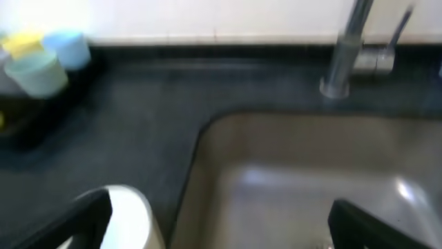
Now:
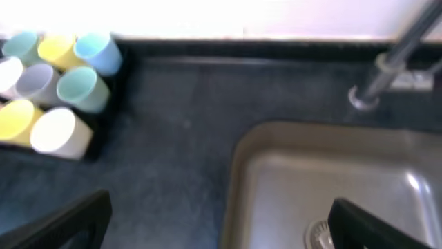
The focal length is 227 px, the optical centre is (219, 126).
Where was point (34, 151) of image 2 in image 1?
out of view
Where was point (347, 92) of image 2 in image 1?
[318, 85]
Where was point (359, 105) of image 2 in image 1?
[331, 93]
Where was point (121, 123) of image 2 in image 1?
[76, 115]
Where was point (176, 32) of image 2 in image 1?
[149, 35]
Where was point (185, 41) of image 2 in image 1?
[157, 44]
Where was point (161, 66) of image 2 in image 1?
[131, 69]
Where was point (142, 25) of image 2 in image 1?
[116, 27]
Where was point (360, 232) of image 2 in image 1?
on the gripper
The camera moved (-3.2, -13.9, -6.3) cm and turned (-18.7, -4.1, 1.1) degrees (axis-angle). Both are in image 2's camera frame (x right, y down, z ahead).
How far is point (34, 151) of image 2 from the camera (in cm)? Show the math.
Match in image 1: out of view, so can't triangulate
Depth ~ 45.9 cm
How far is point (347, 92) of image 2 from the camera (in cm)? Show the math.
Match in image 1: (318, 85)
Lens distortion: small
Corrected for the turn = (318, 85) rotated by (18.7, 4.1, -1.1) degrees = (351, -5)
Shift in y = -5 - 92 = -97 px
Pixels from centre = -5 - 126 = -131 px
Depth = (focal length * move down - pixels from centre * move ahead) / shift = (227 * (-13.9) - (-131) * (-6.3)) / (-97) = (-3155.3 - 825.3) / (-97) = -3980.6 / (-97) = 41.0 cm
